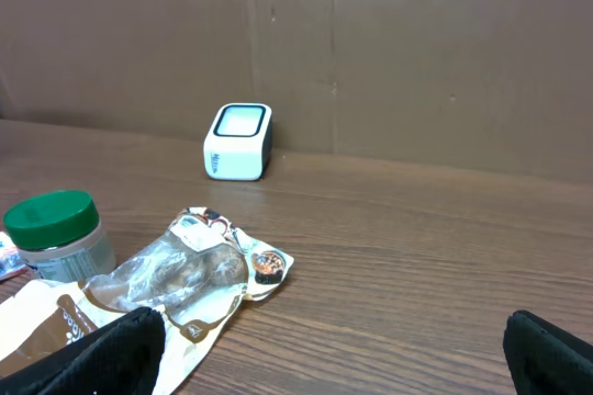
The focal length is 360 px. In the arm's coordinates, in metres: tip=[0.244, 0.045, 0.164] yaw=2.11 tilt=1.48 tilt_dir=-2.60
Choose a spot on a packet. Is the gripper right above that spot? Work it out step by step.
Packet: at (205, 268)
Going straight down, the gripper lands: below the picture
Gap right in the picture ≈ -0.120 m
Gap up in the picture ≈ 0.184 m
Picture right, in the arm's axes = (cos(yaw), sin(yaw)) = (cos(2.11), sin(2.11)) = (-0.513, 0.858)
Picture up, in the arm's axes = (-sin(yaw), cos(yaw)) = (-0.858, -0.513)
Move = gap right × picture right + gap up × picture up = -0.120 × (-0.513, 0.858) + 0.184 × (-0.858, -0.513) = (-0.096, -0.197) m
Goal = tip + move = (0.244, 0.045) + (-0.096, -0.197) = (0.148, -0.152) m
Distance to move = √((-0.096)² + (-0.197)²) = 0.219 m
Lined up (within 0.02 m)? 0.219 ≥ 0.02, so no
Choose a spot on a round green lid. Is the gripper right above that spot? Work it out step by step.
Round green lid: at (55, 217)
Going straight down, the gripper lands: below the picture
Gap right in the picture ≈ -0.241 m
Gap up in the picture ≈ 0.185 m
Picture right, in the arm's axes = (cos(yaw), sin(yaw)) = (cos(2.11), sin(2.11)) = (-0.513, 0.858)
Picture up, in the arm's axes = (-sin(yaw), cos(yaw)) = (-0.858, -0.513)
Move = gap right × picture right + gap up × picture up = -0.241 × (-0.513, 0.858) + 0.185 × (-0.858, -0.513) = (-0.035, -0.302) m
Goal = tip + move = (0.244, 0.045) + (-0.035, -0.302) = (0.209, -0.257) m
Distance to move = √((-0.035)² + (-0.302)²) = 0.304 m
Lined up (within 0.02 m)? 0.304 ≥ 0.02, so no
